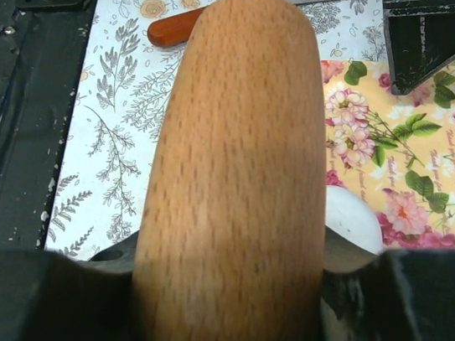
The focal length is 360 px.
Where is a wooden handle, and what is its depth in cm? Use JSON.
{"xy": [228, 265], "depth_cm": 5.9}
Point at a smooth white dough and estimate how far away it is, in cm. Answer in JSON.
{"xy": [351, 219], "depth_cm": 22.4}
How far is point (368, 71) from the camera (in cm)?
31.7
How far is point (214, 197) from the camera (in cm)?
6.2
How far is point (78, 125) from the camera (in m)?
0.31
